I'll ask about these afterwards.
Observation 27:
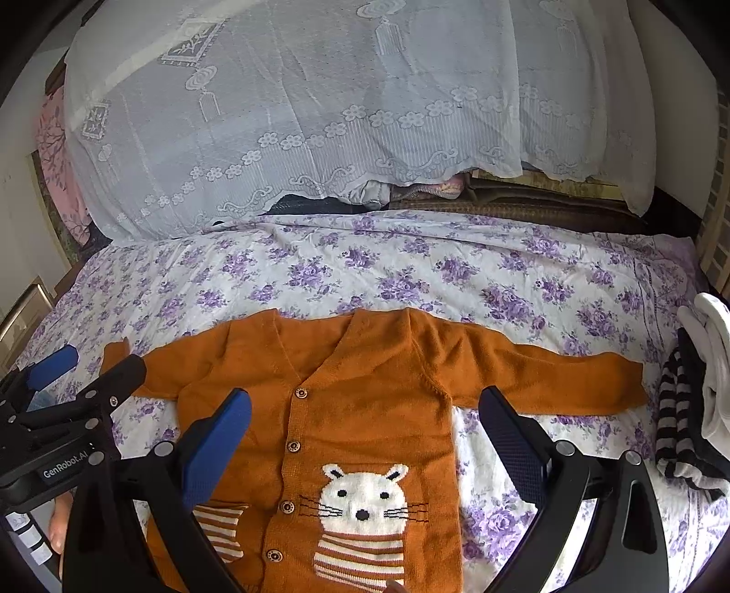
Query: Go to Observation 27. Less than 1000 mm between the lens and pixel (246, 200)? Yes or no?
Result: yes
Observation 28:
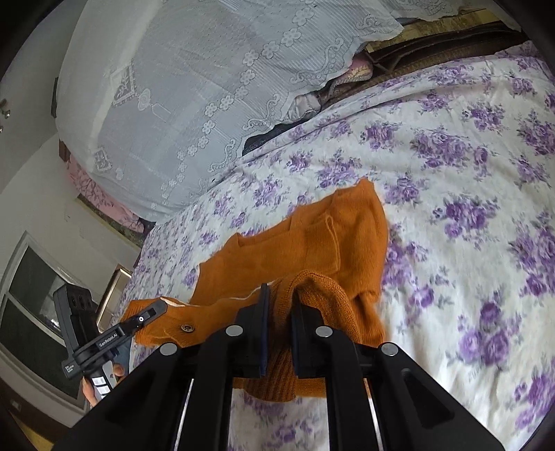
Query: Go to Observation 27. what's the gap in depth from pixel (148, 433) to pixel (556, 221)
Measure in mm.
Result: 252 mm
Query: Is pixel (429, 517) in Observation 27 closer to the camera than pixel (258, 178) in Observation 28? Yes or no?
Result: yes
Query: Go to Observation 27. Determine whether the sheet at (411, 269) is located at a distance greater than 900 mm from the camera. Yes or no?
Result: no
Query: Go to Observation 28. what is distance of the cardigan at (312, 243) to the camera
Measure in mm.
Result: 226 mm
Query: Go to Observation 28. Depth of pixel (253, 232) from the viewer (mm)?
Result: 368 mm
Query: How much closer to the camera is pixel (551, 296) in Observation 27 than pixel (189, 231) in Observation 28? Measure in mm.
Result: 250 mm
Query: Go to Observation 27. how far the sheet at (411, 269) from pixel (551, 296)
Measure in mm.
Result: 215 mm
